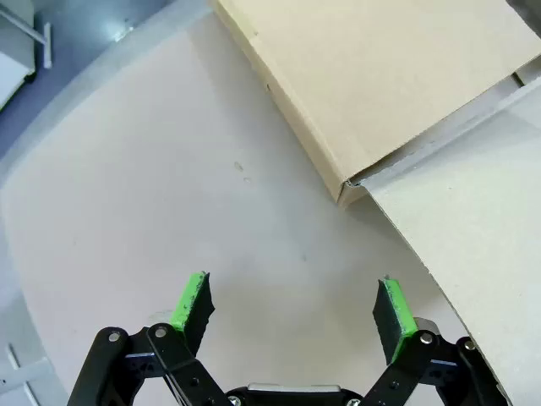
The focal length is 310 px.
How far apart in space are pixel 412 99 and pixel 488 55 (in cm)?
4.3

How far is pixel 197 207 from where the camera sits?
25.5cm

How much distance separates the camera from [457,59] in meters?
0.103

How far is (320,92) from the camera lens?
13.3cm

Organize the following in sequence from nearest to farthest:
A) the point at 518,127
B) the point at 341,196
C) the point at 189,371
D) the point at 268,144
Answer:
the point at 189,371
the point at 518,127
the point at 341,196
the point at 268,144

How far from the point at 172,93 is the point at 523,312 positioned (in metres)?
0.309

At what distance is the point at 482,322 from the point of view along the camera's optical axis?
0.301 ft

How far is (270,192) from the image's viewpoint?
24.7 centimetres

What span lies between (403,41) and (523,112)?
0.273 feet

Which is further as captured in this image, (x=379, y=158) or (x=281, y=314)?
(x=281, y=314)

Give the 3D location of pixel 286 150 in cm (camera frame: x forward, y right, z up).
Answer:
(24.8, 1.3, 4.6)

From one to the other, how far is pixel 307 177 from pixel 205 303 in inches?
5.65

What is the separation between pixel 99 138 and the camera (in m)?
0.281

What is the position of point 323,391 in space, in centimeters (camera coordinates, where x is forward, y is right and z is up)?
(7.5, 1.5, -5.2)

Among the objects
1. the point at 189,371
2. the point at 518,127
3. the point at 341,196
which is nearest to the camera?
the point at 189,371

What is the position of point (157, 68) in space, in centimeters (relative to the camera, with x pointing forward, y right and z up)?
(27.8, -11.6, 14.3)

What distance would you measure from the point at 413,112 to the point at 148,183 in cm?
22.9

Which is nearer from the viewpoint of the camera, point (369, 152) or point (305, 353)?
point (369, 152)

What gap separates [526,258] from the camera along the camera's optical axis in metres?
0.096

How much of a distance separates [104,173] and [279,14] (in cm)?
22.8

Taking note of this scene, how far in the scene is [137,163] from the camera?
0.270 metres

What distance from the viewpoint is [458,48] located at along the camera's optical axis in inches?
4.04

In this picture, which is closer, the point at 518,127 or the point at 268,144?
the point at 518,127
